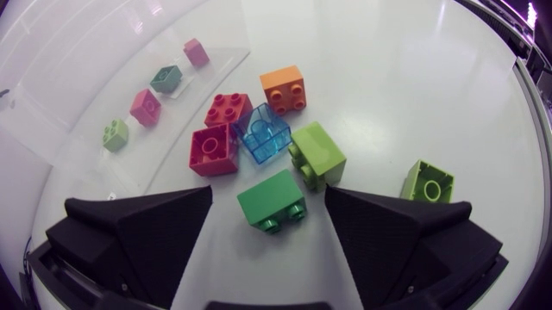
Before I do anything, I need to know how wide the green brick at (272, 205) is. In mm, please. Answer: Approximately 31 mm
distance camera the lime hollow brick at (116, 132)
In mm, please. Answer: Approximately 114 mm
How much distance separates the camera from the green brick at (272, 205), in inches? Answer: Approximately 3.8 in
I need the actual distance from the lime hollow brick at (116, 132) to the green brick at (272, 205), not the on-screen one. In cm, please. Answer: Approximately 12.4 cm
